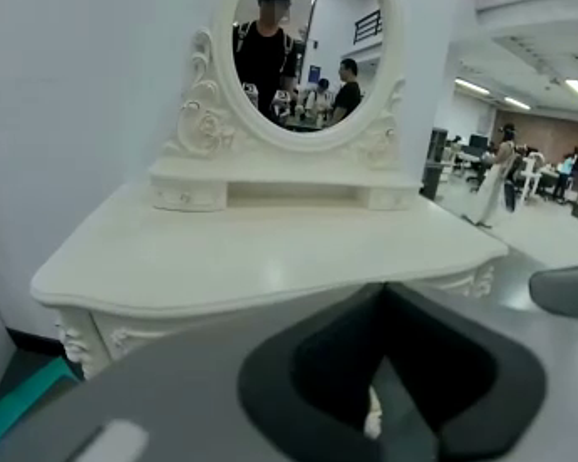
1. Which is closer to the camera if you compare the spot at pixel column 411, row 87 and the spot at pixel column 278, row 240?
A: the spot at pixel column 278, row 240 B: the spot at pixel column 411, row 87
A
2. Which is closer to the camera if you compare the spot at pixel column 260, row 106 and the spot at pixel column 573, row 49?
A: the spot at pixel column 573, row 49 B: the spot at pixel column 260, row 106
B
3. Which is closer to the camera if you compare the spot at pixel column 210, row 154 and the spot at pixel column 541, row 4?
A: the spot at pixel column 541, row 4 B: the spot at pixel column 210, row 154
B
